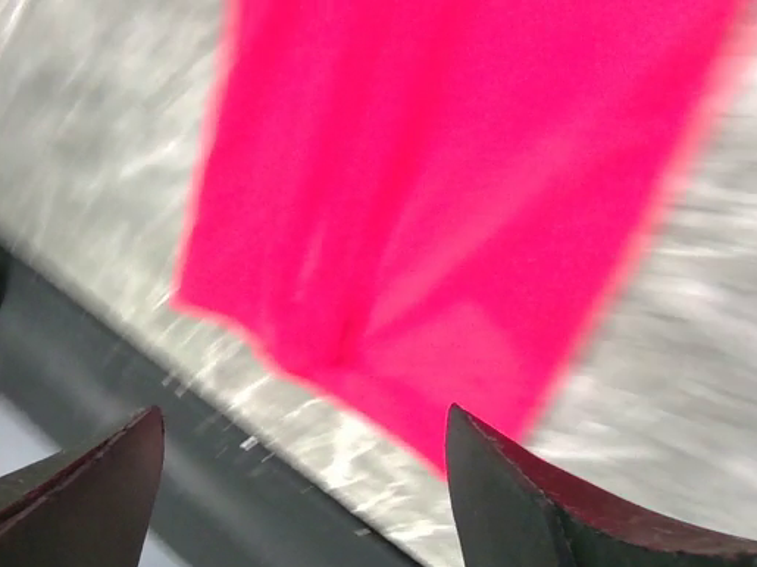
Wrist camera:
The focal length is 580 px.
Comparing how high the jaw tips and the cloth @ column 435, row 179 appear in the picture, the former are lower.
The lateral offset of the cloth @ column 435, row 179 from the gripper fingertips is 5.0 centimeters to the right.
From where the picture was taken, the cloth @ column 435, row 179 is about 23.4 centimeters away.
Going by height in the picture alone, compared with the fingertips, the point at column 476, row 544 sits lower.
